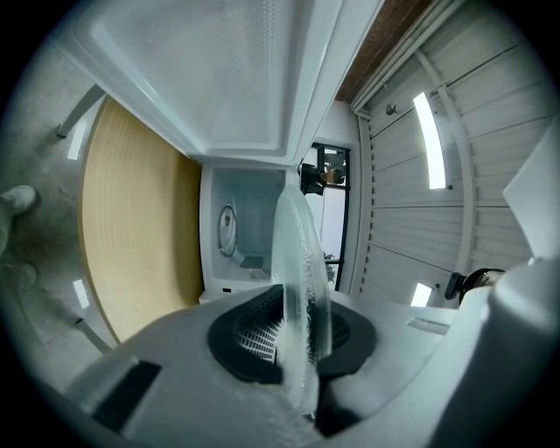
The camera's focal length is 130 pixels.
(1) From where this photo was taken, how far away is the spot at 166,205? Answer in millimetres. No need to be exact. Leave out the unit.
Solution: 199
(2) From where this photo was taken, how far away is the spot at 372,259? Answer in millimetres. No need to be exact. Leave out the unit.
Solution: 2177
(3) From where this photo was taken, how far away is the spot at 253,163? Answer in millimetres. No need to be exact. Leave out the unit.
Solution: 278
(4) From where this photo was taken, how far away is the spot at 209,166? Answer in millimetres. No need to be exact. Leave out the unit.
Solution: 280
(5) From where this photo was taken, how far away is the spot at 359,261? Answer in millimetres. No need to be exact. Leave out the unit.
Solution: 2336
(6) From where this photo was taken, how far away is the spot at 262,261? Answer in millimetres. No need to be exact. Leave out the unit.
Solution: 460
(7) I'm checking: the spot at 299,114 further than 60 mm from the camera? Answer yes or no.
Solution: Yes.
(8) How far from the spot at 209,166 is the spot at 262,261? Answer in millimetres. No need to be exact. Leave out the unit.
Solution: 341
